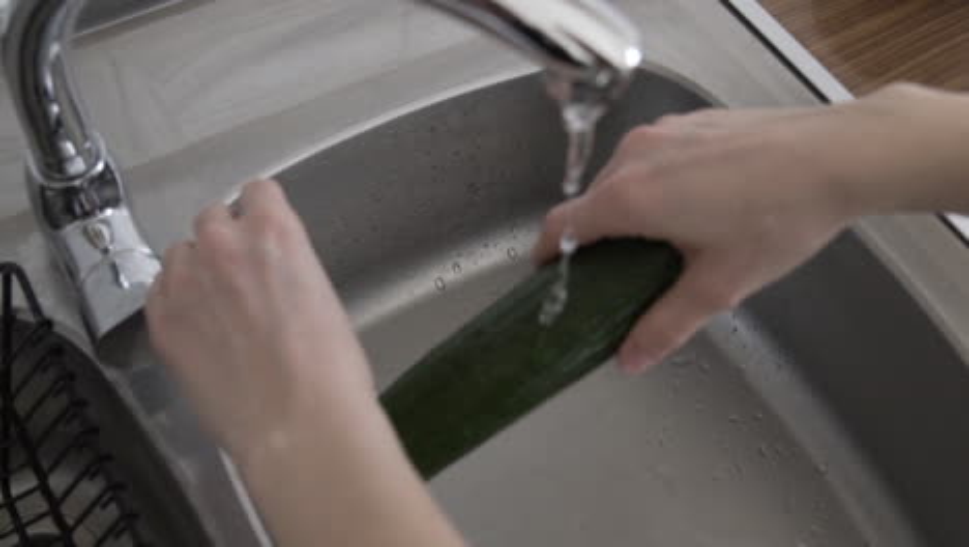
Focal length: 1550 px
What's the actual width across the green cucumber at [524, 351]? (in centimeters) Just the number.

5.2

